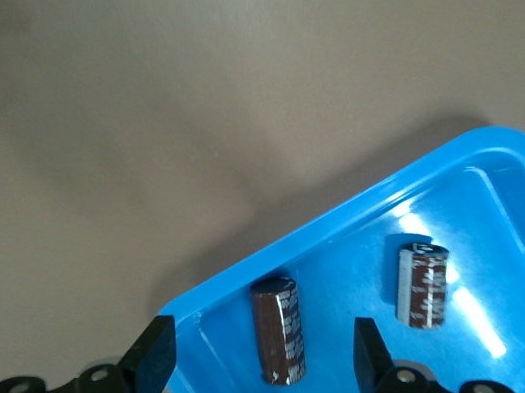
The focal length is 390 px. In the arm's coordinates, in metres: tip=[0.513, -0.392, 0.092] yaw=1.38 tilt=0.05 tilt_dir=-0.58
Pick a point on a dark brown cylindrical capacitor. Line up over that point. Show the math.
Dark brown cylindrical capacitor: pixel (275, 296)
Going straight down, the gripper lands at: (272, 289)
Gap right in the picture ≈ 0.002 m
Gap up in the picture ≈ -0.003 m
Picture right, in the arm's axes = (cos(yaw), sin(yaw)) = (cos(1.38), sin(1.38)) = (0.190, 0.982)
Picture up, in the arm's axes = (-sin(yaw), cos(yaw)) = (-0.982, 0.190)
Move = gap right × picture right + gap up × picture up = 0.002 × (0.190, 0.982) + (-0.003) × (-0.982, 0.190) = (0.003, 0.001) m
Goal = tip + move = (0.513, -0.392) + (0.003, 0.001) = (0.516, -0.391) m
Length of the move = √(0.003² + 0.001²) = 0.003 m
Lined up already (within 0.02 m)? 0.003 < 0.02, so yes
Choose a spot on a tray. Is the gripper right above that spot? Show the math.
Tray: pixel (523, 328)
Going straight down, the gripper lands at: (272, 289)
Gap right in the picture ≈ 0.163 m
Gap up in the picture ≈ -0.039 m
Picture right, in the arm's axes = (cos(yaw), sin(yaw)) = (cos(1.38), sin(1.38)) = (0.190, 0.982)
Picture up, in the arm's axes = (-sin(yaw), cos(yaw)) = (-0.982, 0.190)
Move = gap right × picture right + gap up × picture up = 0.163 × (0.190, 0.982) + (-0.039) × (-0.982, 0.190) = (0.069, 0.153) m
Goal = tip + move = (0.513, -0.392) + (0.069, 0.153) = (0.582, -0.239) m
Length of the move = √(0.069² + 0.153²) = 0.168 m
Lined up (within 0.02 m)? 0.168 ≥ 0.02, so no
